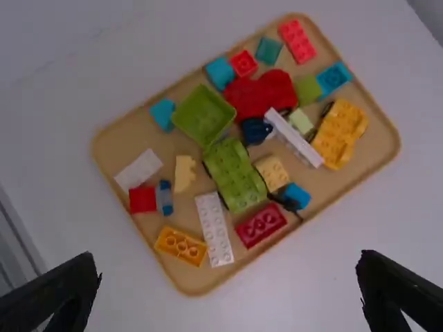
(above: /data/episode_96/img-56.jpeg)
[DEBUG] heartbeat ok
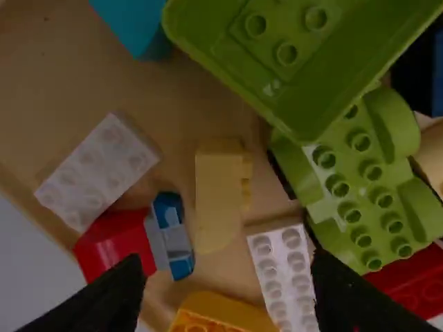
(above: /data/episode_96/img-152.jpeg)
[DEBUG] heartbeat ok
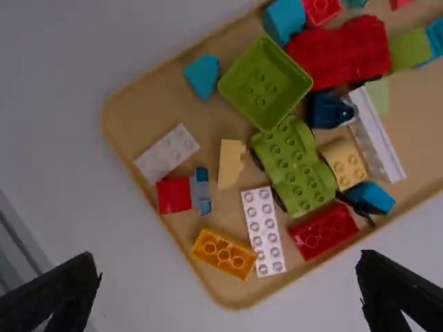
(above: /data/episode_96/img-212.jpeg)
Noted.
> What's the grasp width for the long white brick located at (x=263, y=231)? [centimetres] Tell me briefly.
About 3.2cm.
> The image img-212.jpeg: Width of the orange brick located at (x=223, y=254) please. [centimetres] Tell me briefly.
Roughly 3.4cm.
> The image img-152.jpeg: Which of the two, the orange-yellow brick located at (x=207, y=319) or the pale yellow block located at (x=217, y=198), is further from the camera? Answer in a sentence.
The orange-yellow brick is further.
